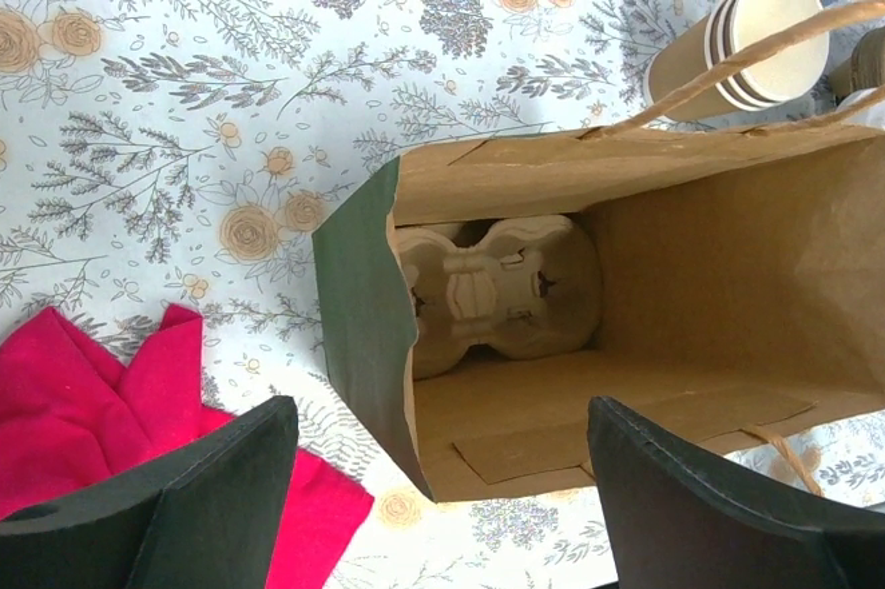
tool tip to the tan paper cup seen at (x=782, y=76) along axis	31.4 centimetres
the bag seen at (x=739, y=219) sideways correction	right: 15.4 centimetres
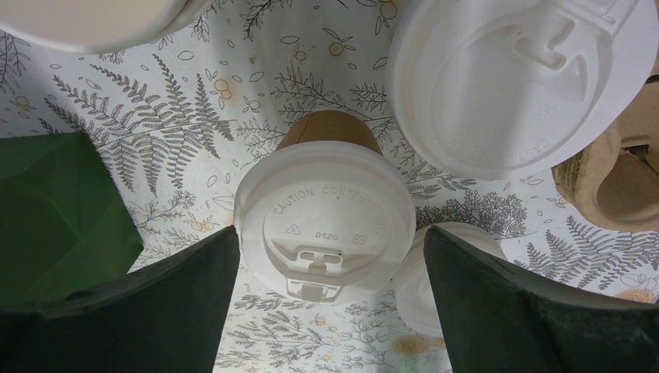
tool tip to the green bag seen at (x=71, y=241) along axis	3.1 centimetres
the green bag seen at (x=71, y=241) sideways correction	left: 16.8 centimetres
